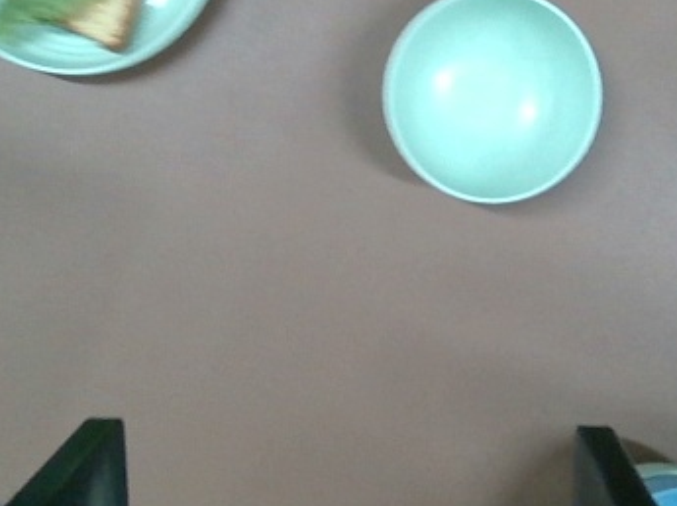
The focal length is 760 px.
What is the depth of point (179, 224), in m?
0.53
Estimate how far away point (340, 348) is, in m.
0.54
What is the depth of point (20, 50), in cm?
50.6
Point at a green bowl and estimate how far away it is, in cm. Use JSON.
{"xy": [491, 77], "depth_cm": 52.3}
